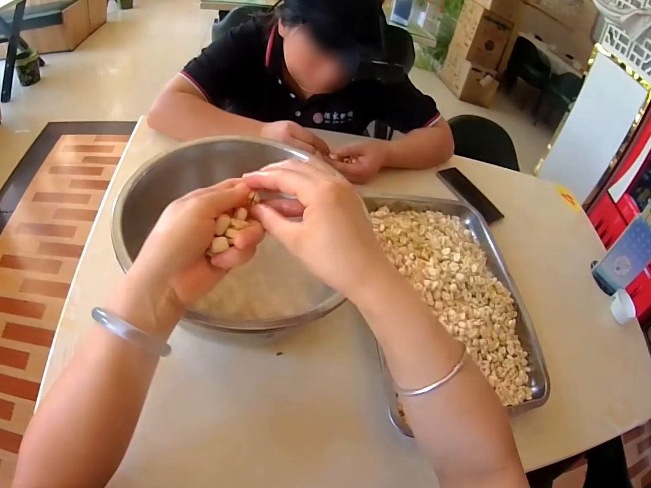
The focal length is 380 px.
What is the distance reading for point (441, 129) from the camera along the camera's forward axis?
2.479 feet

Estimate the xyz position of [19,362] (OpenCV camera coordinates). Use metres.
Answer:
(-0.959, 0.389, 0.881)

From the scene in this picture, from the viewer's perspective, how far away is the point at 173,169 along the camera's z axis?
15.02 inches

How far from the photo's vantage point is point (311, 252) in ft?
0.920

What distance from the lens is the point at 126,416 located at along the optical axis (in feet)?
0.799

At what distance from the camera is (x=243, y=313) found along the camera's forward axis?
1.377 feet

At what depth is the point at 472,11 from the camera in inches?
99.15

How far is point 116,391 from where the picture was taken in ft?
0.770

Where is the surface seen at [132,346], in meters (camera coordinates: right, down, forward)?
(-0.138, 0.076, 0.244)

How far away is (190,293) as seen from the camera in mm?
277

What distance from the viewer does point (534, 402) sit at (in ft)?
1.462

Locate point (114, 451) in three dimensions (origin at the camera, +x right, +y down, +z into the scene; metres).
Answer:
(-0.162, 0.173, 0.240)
